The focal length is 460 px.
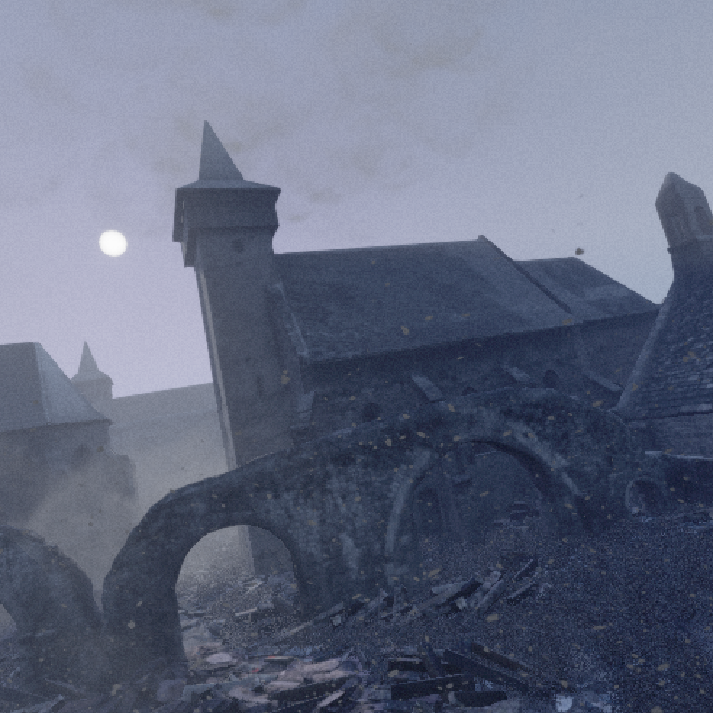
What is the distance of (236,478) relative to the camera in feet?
36.9

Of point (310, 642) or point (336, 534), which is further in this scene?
point (336, 534)

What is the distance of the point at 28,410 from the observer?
2029 centimetres

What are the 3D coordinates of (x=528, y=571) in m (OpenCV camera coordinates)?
(4.28, 5.41, 11.96)

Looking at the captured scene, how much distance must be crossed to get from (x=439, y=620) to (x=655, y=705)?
14.7 feet

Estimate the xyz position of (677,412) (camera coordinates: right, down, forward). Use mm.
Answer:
(11442, 1990, 17336)

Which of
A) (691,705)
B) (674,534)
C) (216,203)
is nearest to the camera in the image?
(691,705)

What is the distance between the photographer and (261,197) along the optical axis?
65.9ft

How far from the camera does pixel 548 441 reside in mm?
14108

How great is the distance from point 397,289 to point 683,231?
13.2 meters

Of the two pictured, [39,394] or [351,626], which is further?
[39,394]

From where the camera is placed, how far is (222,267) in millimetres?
18801

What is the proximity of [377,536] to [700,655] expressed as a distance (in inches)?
262

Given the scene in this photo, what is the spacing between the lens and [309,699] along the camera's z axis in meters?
7.87

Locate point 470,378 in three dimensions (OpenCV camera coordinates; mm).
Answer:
(4533, 896, 19022)

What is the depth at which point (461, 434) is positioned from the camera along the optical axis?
13.3m

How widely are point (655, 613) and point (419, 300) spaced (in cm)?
1412

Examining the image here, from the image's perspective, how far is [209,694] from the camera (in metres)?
7.98

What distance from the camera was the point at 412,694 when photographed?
7707mm

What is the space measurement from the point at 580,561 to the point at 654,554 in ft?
5.54

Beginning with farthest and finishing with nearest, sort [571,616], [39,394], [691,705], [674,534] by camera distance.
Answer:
[39,394]
[674,534]
[571,616]
[691,705]

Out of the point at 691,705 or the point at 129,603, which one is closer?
the point at 691,705

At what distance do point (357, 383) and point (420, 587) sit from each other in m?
7.26
